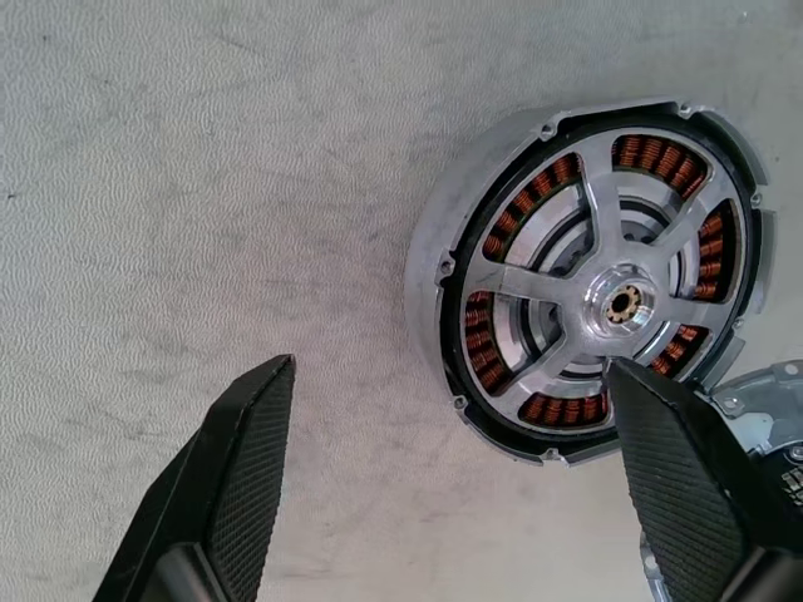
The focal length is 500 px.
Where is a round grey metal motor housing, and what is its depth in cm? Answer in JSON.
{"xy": [590, 235], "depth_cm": 12.4}
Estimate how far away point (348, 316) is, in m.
0.141
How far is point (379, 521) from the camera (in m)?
0.164
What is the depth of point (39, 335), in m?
0.122
